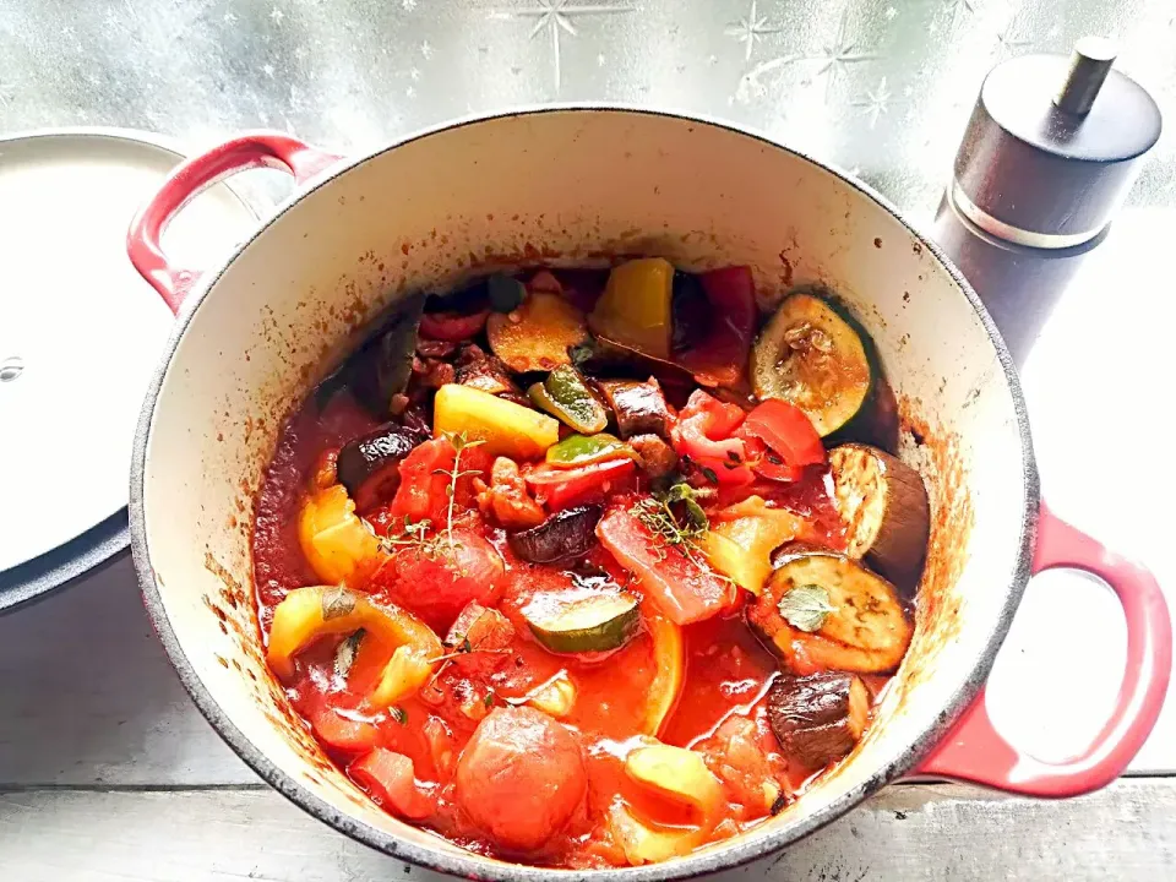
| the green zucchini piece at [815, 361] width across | 3.9 centimetres |
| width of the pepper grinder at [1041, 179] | 4.6 centimetres |
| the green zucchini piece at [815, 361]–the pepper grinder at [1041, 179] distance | 7.9 centimetres |
